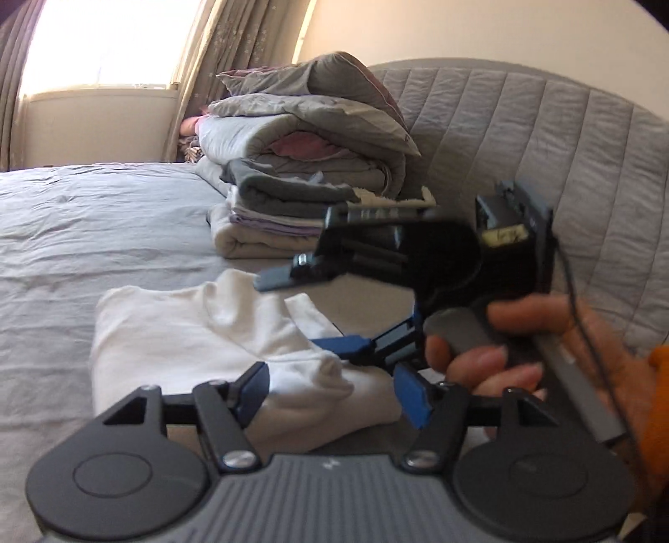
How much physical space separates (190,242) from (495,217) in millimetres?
430

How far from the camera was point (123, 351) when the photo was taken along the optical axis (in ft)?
0.495

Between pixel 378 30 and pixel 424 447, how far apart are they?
5.522ft

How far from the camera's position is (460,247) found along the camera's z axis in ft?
0.519

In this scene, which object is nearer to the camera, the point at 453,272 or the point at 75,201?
the point at 453,272

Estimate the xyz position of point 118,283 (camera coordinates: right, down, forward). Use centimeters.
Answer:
(-24.5, -1.3, 30.3)

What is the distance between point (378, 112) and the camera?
27.19 inches

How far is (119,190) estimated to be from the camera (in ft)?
2.178

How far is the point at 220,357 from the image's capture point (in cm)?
16.3

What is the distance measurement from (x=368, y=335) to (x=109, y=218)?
0.519m

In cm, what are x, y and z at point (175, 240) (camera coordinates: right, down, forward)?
(-24.3, -8.5, 44.4)

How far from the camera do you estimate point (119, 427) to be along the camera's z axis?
0.200 feet

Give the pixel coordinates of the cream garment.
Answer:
[200, 334]

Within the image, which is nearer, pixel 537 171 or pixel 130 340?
pixel 130 340

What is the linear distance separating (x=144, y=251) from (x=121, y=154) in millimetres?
2113

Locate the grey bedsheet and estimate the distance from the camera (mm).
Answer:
[84,233], 391 mm

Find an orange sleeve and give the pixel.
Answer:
(658,401)

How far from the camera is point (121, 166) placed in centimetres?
100.4

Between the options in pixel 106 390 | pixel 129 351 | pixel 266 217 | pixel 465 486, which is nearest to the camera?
pixel 465 486

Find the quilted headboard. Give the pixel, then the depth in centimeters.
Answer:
(522, 138), 65.5 centimeters

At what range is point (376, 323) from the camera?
1.195 ft
